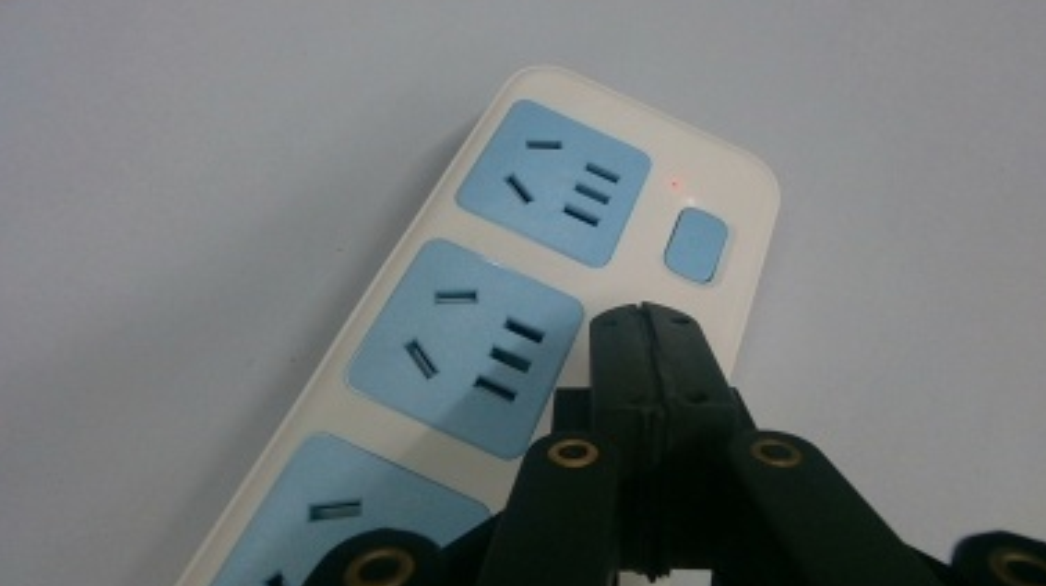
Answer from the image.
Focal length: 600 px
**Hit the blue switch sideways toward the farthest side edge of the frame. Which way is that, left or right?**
Left

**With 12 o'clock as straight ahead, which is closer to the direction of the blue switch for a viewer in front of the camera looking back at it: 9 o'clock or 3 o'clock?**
9 o'clock

